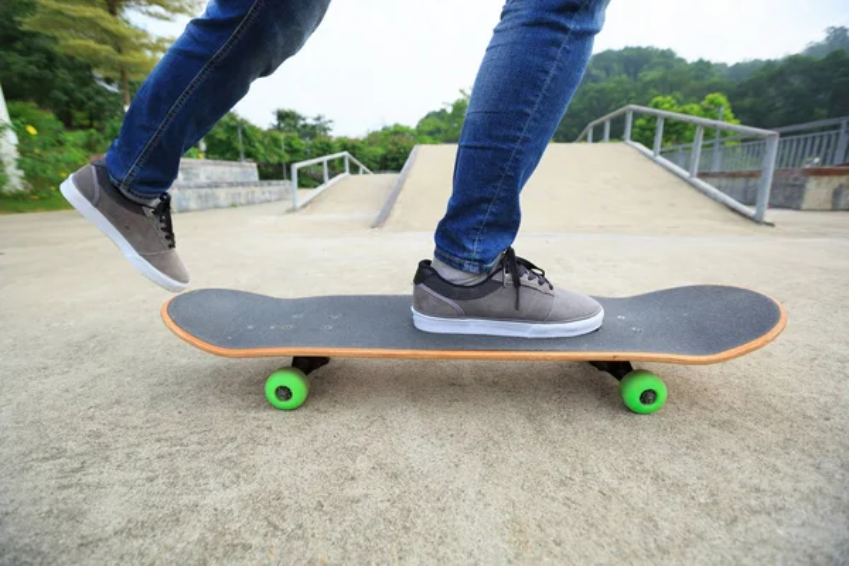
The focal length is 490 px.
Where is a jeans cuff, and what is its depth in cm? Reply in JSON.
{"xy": [463, 263], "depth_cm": 65.8}
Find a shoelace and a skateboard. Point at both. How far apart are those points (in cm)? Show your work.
Shoelace: pixel (521, 270), depth ≈ 68.1 cm
Skateboard: pixel (395, 333), depth ≈ 66.7 cm
Offset across the image ≈ 19.5 cm
Depth offset = 68.1 - 66.7 = 1.4 cm
Total distance = sqrt(offset across the image^2 + depth offset^2) = sqrt(19.5^2 + 1.4^2) = 19.6 cm
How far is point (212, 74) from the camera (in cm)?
62.4
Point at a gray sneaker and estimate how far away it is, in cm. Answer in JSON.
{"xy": [503, 303], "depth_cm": 65.8}
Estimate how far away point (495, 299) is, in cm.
65.9
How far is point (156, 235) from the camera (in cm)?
71.3
